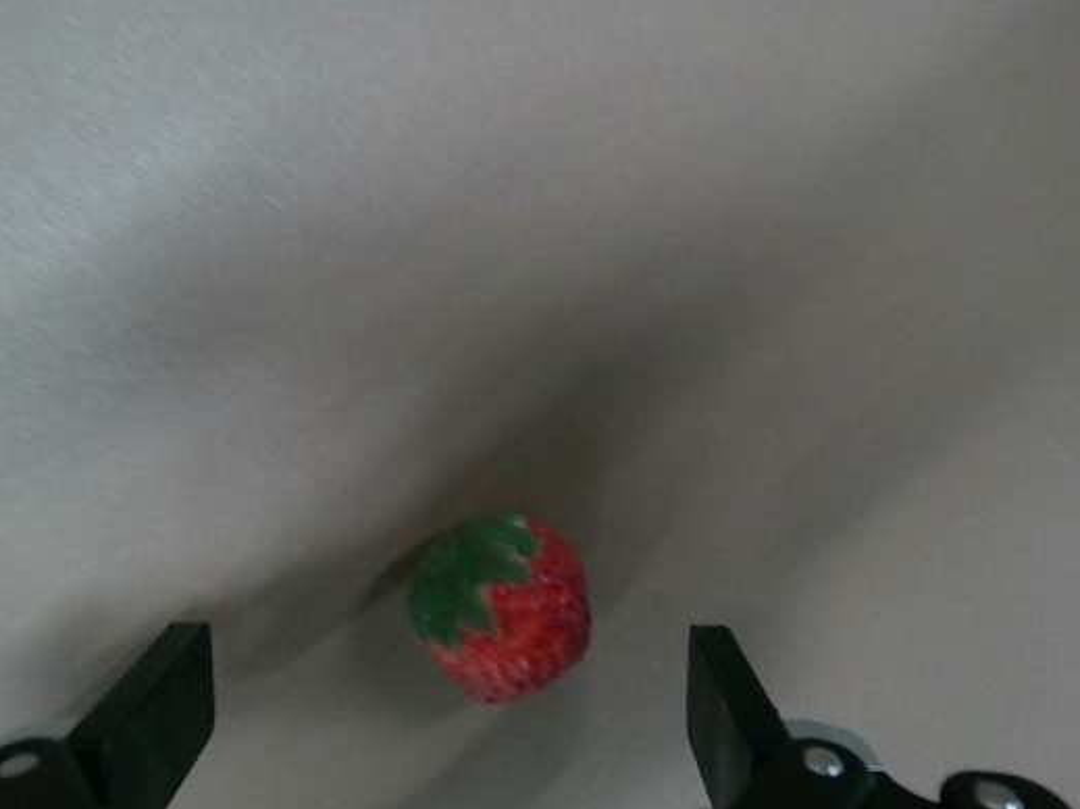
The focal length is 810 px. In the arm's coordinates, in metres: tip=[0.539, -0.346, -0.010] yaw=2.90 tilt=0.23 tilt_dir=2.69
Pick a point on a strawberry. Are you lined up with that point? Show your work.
Strawberry: pixel (500, 610)
Where the gripper would land: (453, 642)
Offset right in the picture ~ 0.005 m
Offset up in the picture ~ 0.017 m
Picture right, in the arm's axes = (cos(yaw), sin(yaw)) = (cos(2.90), sin(2.90)) = (-0.971, 0.239)
Picture up, in the arm's axes = (-sin(yaw), cos(yaw)) = (-0.239, -0.971)
Move = offset right * picture right + offset up * picture up = 0.005 * (-0.971, 0.239) + 0.017 * (-0.239, -0.971) = (-0.009, -0.015) m
Goal = tip + move = (0.539, -0.346) + (-0.009, -0.015) = (0.530, -0.361) m
Distance to move = sqrt((-0.009)**2 + (-0.015)**2) = 0.017 m
Lined up (within 0.02 m)? 0.017 < 0.02, so yes
